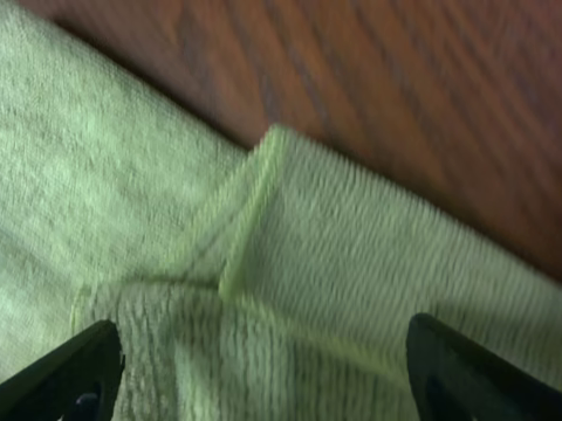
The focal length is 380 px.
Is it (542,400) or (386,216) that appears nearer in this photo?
(542,400)

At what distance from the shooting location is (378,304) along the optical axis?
126 mm

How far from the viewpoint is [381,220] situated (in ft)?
0.419

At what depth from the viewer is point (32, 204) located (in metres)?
0.141

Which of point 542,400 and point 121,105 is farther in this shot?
point 121,105

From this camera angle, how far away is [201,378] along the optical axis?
0.119 meters

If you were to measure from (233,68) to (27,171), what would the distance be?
8.9 cm

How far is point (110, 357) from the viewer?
8.9 cm

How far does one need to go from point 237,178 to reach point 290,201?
2.0cm

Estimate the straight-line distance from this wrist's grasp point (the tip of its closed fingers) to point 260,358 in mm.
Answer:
30

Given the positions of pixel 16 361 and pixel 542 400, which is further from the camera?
pixel 16 361

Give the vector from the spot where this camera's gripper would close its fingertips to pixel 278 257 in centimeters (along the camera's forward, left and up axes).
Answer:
(3.0, -0.6, 1.9)

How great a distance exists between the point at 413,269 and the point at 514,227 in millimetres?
39

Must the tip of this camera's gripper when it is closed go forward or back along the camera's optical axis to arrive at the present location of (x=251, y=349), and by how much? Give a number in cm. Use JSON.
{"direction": "forward", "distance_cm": 2.7}

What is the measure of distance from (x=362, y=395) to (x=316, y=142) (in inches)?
3.40

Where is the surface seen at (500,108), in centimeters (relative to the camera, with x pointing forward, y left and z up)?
(13.4, -7.5, 3.5)

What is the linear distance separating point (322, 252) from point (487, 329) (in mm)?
59

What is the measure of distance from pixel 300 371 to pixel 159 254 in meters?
0.063

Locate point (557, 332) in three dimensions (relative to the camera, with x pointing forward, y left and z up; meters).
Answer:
(0.128, -0.089, -0.040)

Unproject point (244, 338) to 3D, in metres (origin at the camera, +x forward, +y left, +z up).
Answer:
(0.122, 0.012, -0.041)

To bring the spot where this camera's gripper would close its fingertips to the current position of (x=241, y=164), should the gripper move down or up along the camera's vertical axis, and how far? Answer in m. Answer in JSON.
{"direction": "up", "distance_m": 0.050}

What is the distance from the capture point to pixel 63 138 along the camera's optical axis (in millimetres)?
137

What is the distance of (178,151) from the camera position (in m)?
0.134

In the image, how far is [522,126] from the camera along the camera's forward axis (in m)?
0.134

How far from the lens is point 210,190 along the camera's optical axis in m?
0.134
